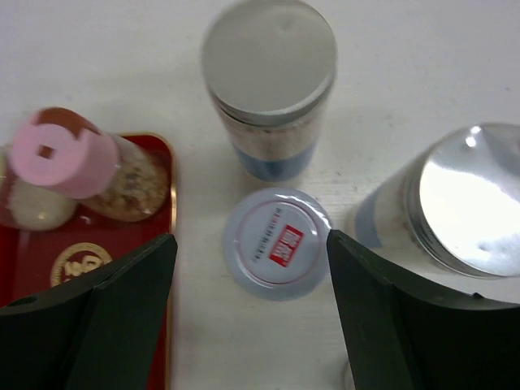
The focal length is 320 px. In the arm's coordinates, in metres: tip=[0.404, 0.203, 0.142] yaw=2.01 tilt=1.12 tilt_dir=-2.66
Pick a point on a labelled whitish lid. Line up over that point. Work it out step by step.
Labelled whitish lid: pixel (277, 229)
Going straight down, the gripper lands at: (256, 244)
Error right in the picture: about 0.011 m
Error up in the picture: about 0.008 m
Picture right, in the arm's axes = (cos(yaw), sin(yaw)) = (cos(2.01), sin(2.01)) = (-0.425, 0.905)
Picture up, in the arm's axes = (-sin(yaw), cos(yaw)) = (-0.905, -0.425)
Move = error right * picture right + error up * picture up = 0.011 * (-0.425, 0.905) + 0.008 * (-0.905, -0.425) = (-0.012, 0.007) m
Goal = tip + move = (0.404, 0.203) + (-0.012, 0.007) = (0.392, 0.210) m
Length of the move = sqrt((-0.012)^2 + 0.007^2) = 0.014 m
Already lined up (within 0.02 m)? 0.014 < 0.02, so yes
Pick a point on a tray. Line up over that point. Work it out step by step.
Tray: pixel (91, 240)
Going straight down, the gripper lands at: (256, 244)
Error right in the picture: about -0.156 m
Error up in the picture: about 0.017 m
Picture right, in the arm's axes = (cos(yaw), sin(yaw)) = (cos(2.01), sin(2.01)) = (-0.425, 0.905)
Picture up, in the arm's axes = (-sin(yaw), cos(yaw)) = (-0.905, -0.425)
Move = error right * picture right + error up * picture up = -0.156 * (-0.425, 0.905) + 0.017 * (-0.905, -0.425) = (0.051, -0.148) m
Goal = tip + move = (0.404, 0.203) + (0.051, -0.148) = (0.455, 0.055) m
Length of the move = sqrt(0.051^2 + (-0.148)^2) = 0.157 m
Already lined up (within 0.02 m)? 0.157 >= 0.02, so no
